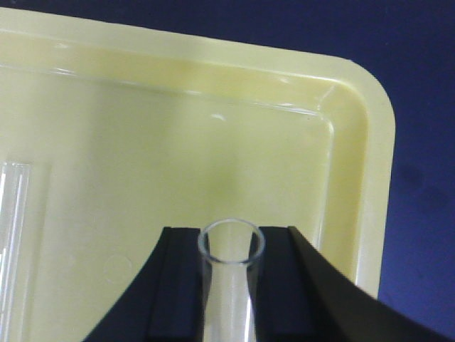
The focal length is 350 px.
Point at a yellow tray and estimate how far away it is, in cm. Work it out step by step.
Location: (144, 130)
Endpoints: (30, 175), (389, 175)
Apparent size = 389 - 30 = 359 px
True size ~ 20.0 cm
Distance = focal length * true size / apparent size = 350 * 20.0 / 359 = 19.5 cm
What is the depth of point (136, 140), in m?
0.210
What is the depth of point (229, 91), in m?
0.206
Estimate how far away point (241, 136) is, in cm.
21.1
